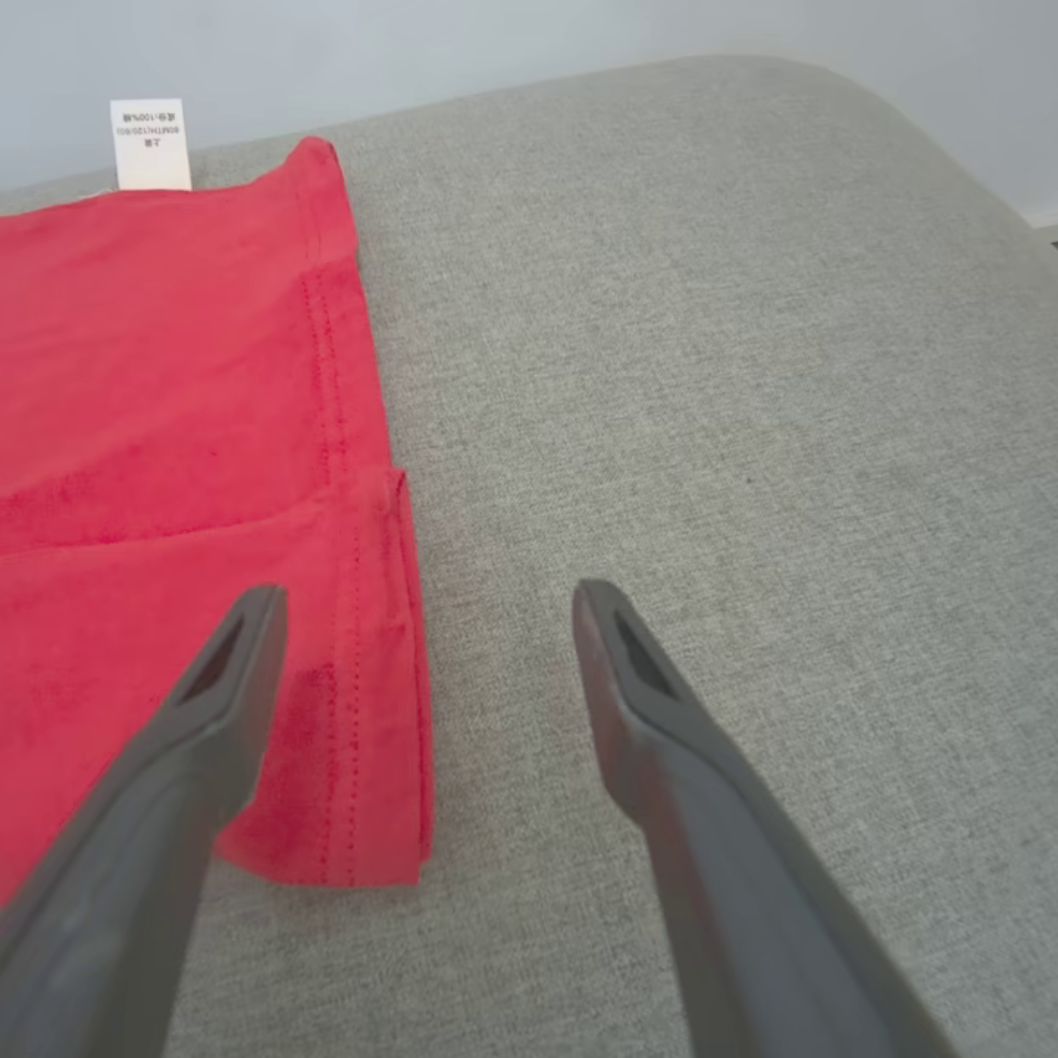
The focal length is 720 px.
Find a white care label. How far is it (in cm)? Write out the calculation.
Pixel: (149, 119)
Endpoints: (146, 100), (155, 188)
Span in pixels = √((155 - 146)² + (188 - 100)²) = 88 px
Real span ≈ 3.0 cm
Distance from the camera = focal length × real span / span in pixels = 720 × 3.0 / 88 = 24.5 cm
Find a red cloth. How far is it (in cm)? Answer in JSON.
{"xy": [58, 391], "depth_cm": 20.5}
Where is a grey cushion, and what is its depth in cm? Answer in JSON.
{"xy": [776, 398], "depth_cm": 20.1}
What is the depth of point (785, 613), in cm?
16.8
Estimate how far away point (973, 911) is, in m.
0.14
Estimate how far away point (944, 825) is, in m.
0.15
